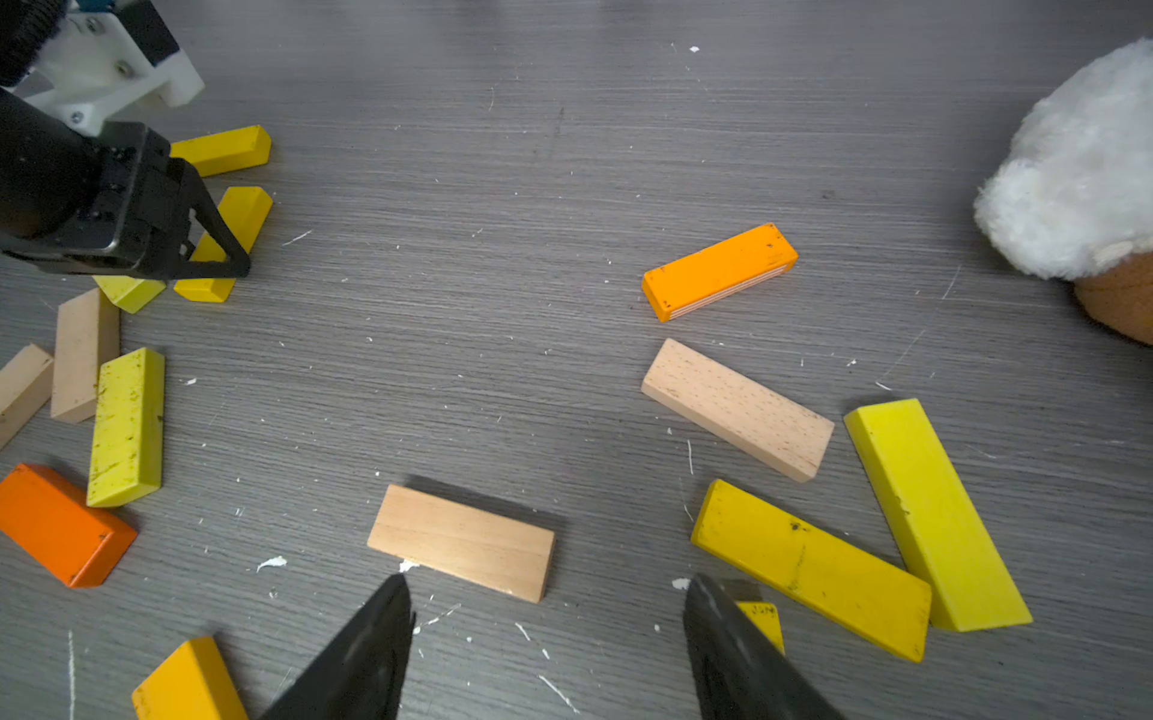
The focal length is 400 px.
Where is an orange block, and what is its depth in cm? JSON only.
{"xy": [754, 256], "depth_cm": 23.9}
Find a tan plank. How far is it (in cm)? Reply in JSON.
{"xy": [462, 541], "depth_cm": 19.2}
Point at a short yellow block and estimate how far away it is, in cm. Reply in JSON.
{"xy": [946, 546], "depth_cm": 16.8}
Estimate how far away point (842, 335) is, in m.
0.226
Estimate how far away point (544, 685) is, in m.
0.178
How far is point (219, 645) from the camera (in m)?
0.201
